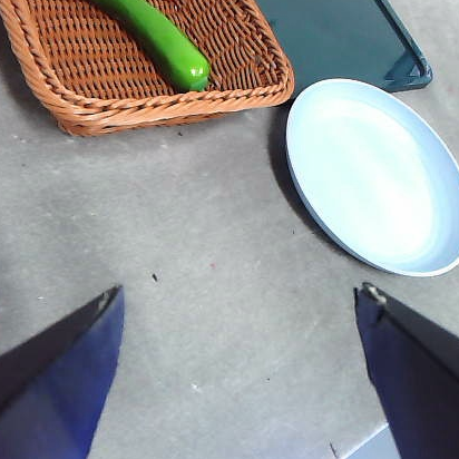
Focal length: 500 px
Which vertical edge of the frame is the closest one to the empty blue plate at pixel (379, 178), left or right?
right
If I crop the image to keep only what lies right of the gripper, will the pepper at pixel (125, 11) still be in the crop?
no
